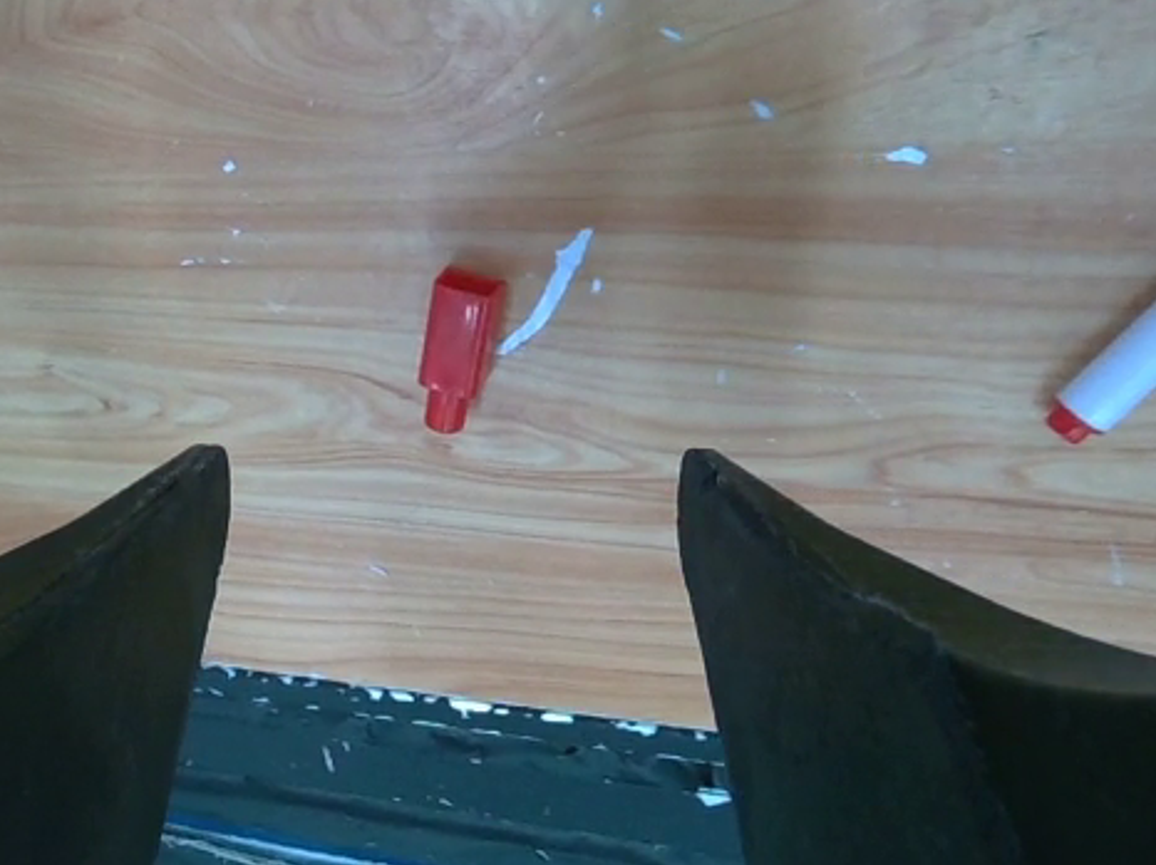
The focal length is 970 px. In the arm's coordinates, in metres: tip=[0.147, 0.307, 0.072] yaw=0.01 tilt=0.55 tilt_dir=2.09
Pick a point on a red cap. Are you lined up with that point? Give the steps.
Red cap: pixel (470, 301)
Going straight down, the gripper lands at: (510, 331)
Error right in the image ≈ -0.006 m
Error up in the image ≈ 0.009 m
Image right, in the arm's axes = (cos(yaw), sin(yaw)) = (cos(0.01), sin(0.01)) = (1.000, 0.010)
Image up, in the arm's axes = (-sin(yaw), cos(yaw)) = (-0.010, 1.000)
Move = error right × image right + error up × image up = -0.006 × (1.000, 0.010) + 0.009 × (-0.010, 1.000) = (-0.006, 0.009) m
Goal = tip + move = (0.147, 0.307) + (-0.006, 0.009) = (0.141, 0.316) m
Length of the move = √((-0.006)² + 0.009²) = 0.011 m
Lined up (within 0.02 m)? 0.011 < 0.02, so yes
